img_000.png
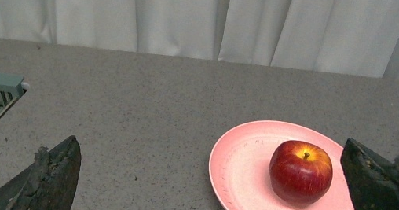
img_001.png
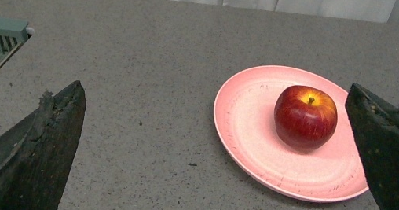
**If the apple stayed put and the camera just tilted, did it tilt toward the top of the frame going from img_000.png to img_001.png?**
no

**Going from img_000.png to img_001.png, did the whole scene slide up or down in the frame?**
up

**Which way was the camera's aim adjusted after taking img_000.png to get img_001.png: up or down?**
down

